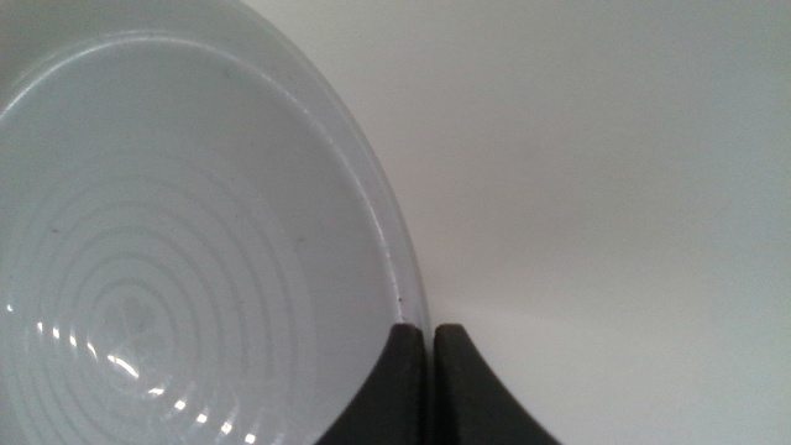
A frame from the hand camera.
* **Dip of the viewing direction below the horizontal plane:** 74°
